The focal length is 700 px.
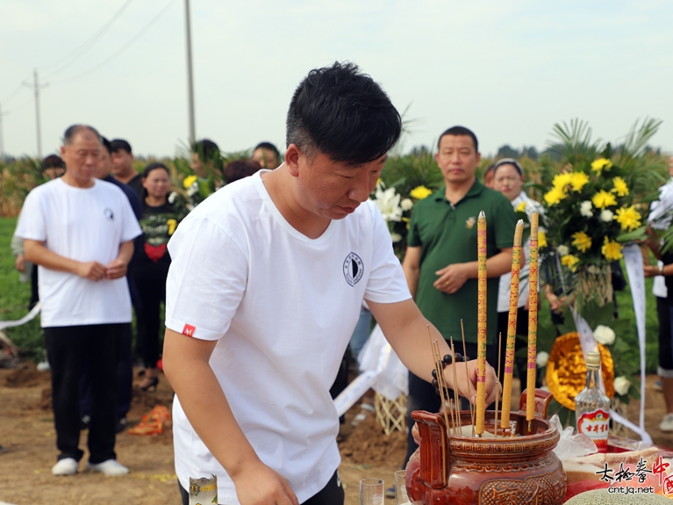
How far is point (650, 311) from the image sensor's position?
901cm

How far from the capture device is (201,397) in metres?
1.44

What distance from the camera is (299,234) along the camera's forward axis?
5.43 feet

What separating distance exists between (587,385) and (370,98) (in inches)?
47.4

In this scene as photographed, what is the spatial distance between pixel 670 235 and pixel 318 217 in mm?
2713

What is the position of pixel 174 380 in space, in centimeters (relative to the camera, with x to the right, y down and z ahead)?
(-34, 27, 147)

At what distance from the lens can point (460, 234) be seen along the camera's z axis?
3.84m

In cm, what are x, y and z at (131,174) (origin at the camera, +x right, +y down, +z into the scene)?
(-187, -71, 639)

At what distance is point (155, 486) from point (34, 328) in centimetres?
416

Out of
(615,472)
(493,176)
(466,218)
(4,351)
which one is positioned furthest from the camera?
(4,351)

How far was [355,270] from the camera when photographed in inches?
70.2

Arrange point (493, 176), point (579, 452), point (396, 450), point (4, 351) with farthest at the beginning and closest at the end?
point (4, 351), point (493, 176), point (396, 450), point (579, 452)

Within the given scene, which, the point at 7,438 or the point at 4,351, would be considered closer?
the point at 7,438

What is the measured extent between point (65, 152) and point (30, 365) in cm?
372

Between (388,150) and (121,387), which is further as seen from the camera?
(121,387)

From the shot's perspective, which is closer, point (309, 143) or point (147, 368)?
point (309, 143)

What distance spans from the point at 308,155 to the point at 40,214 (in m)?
3.11

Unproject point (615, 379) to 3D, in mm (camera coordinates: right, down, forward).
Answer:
(1586, 723, 3985)

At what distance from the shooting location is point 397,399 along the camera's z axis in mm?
4799

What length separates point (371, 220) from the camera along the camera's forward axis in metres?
1.88

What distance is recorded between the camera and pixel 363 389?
4.52 m

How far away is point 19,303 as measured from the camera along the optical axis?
9777 millimetres

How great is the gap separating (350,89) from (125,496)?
3.30 metres
